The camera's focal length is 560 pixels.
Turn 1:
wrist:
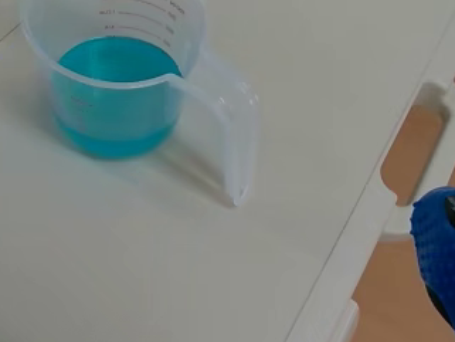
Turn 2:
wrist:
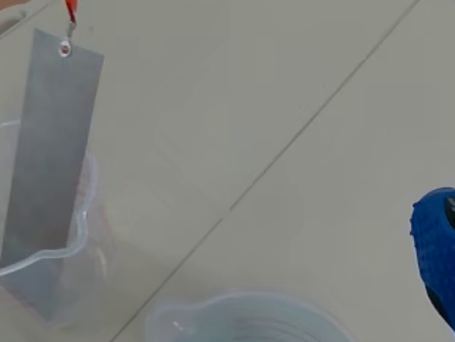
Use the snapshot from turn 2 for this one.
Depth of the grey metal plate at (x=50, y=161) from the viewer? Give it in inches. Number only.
11.1

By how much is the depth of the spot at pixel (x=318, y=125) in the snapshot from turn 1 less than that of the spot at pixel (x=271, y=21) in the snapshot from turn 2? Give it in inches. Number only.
3.2

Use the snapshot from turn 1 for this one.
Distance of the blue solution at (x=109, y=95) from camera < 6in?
No.

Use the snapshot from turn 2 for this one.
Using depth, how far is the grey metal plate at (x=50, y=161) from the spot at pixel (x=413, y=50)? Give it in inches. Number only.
11.2

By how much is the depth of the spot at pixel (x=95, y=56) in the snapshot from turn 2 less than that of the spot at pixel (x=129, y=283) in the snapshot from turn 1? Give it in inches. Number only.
1.6

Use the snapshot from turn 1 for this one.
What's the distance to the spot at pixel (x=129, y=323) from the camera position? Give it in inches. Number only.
11.4

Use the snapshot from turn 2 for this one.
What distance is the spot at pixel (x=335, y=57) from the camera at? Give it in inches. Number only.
16.7

